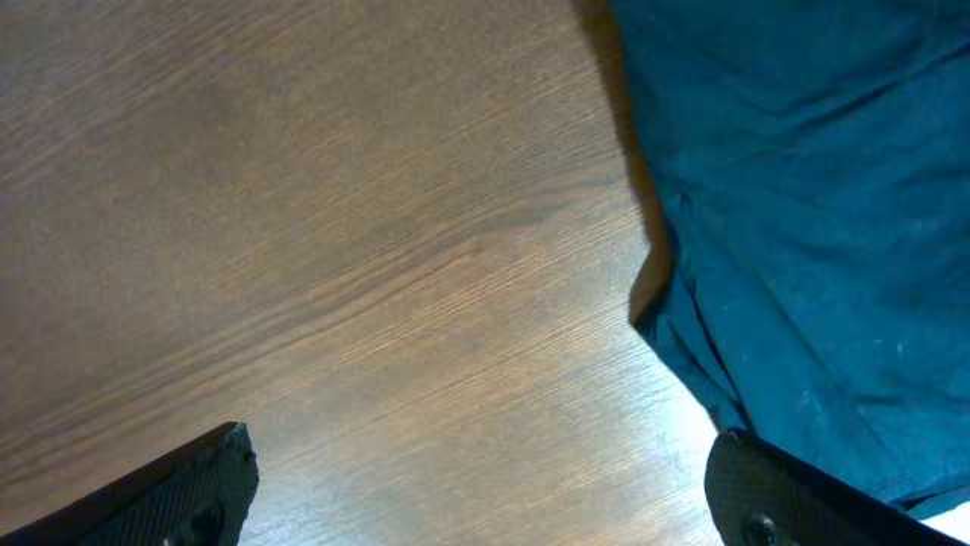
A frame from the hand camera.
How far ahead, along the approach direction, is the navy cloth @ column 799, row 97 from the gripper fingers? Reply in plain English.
20.9 cm in the pointing direction.
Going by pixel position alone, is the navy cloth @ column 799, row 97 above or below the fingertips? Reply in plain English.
The navy cloth @ column 799, row 97 appears above the fingertips in the camera image.
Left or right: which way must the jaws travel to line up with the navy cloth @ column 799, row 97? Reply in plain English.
The navy cloth @ column 799, row 97? right.
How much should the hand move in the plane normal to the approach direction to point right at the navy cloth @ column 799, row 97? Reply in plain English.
It's 17.1 cm right and 4.7 cm up in the gripper's frame.
